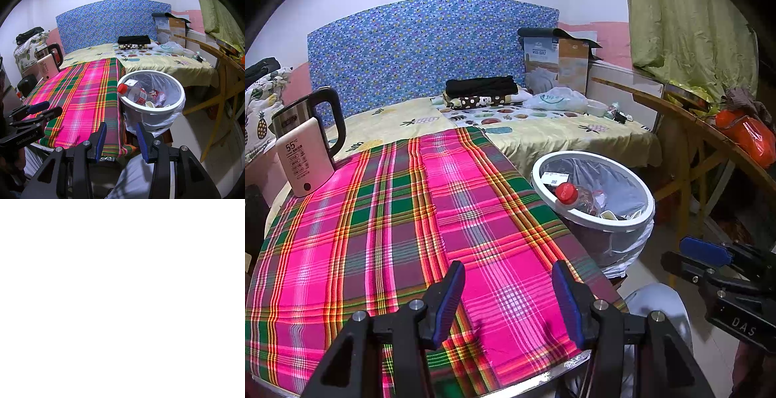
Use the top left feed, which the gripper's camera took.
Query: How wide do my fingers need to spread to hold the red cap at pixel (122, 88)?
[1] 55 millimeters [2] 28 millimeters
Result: 2
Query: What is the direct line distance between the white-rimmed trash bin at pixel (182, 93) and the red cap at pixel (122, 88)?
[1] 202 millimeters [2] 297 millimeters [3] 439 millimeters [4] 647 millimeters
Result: 1
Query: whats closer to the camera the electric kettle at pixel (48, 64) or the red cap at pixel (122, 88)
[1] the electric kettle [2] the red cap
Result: 2
